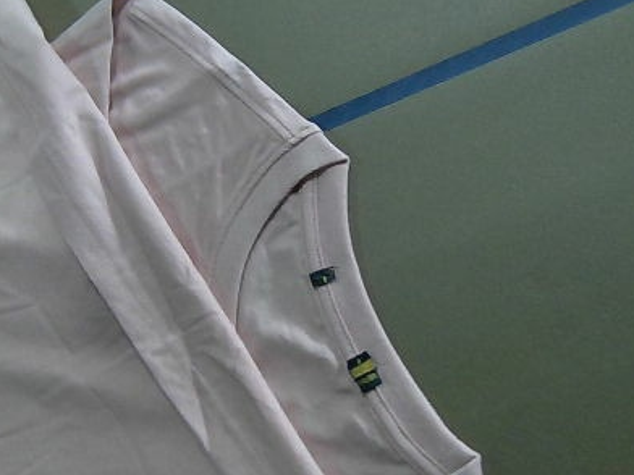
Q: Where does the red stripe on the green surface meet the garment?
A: The stripe is blue; it meets the garment near the neckline.
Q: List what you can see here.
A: Pale pink shirt, two small dark tag pieces, green surface, blue stripe
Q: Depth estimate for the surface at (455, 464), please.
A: 33 cm
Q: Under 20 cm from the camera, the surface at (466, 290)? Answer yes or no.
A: No
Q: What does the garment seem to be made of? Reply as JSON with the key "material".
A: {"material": "fabric"}
